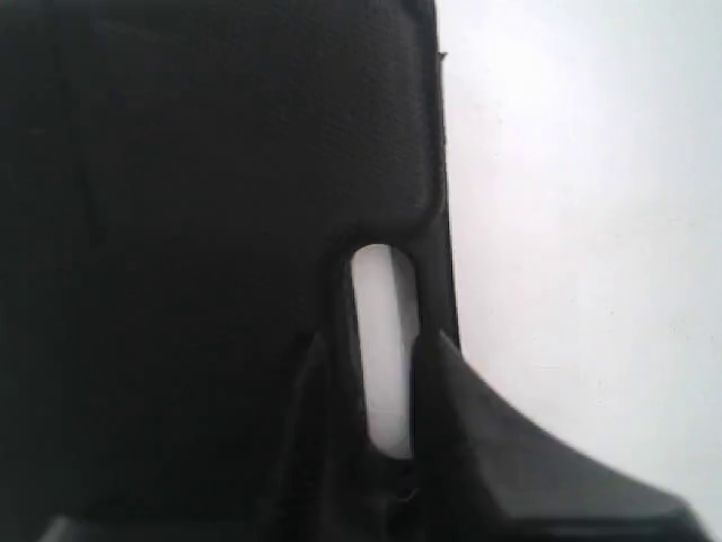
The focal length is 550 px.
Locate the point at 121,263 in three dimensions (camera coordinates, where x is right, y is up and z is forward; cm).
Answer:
(-7.6, -0.5, 17.8)

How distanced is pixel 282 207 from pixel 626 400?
0.167 meters

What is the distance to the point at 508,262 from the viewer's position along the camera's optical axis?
22.6 cm

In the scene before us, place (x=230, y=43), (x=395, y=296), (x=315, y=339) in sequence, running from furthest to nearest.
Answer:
(x=395, y=296)
(x=315, y=339)
(x=230, y=43)

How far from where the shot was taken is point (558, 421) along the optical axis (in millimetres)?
238

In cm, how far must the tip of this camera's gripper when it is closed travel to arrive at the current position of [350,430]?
9.1

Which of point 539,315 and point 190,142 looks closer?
point 190,142

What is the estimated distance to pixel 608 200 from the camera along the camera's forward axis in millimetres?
218

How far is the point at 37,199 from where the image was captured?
0.173 metres

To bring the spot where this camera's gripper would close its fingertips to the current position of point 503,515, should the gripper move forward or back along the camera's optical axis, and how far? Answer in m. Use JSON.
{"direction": "back", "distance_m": 0.068}

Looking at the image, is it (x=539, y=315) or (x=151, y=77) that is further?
(x=539, y=315)

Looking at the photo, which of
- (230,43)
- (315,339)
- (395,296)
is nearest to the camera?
(230,43)

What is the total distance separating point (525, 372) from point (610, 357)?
3.5cm

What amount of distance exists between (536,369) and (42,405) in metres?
0.186

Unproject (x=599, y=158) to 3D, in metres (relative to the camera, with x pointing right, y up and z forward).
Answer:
(0.092, 0.034, 0.215)

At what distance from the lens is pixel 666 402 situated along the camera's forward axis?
0.765ft

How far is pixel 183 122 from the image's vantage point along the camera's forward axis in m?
0.167

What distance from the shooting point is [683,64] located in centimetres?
20.5

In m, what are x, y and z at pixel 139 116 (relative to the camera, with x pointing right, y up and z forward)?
(-0.066, 0.039, 0.167)

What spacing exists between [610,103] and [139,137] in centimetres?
16.7

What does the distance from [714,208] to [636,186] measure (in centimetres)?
3.1

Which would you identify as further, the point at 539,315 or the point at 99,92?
the point at 539,315

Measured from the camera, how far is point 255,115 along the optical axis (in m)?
0.167

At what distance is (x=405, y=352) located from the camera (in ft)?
0.338

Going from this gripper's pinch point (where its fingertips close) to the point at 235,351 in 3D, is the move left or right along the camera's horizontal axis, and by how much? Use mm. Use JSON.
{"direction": "left", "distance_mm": 43}

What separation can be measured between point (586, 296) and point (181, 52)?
17.5 cm

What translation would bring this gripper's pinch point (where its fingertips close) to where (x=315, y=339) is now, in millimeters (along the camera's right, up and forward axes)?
(-16, 4, 65)
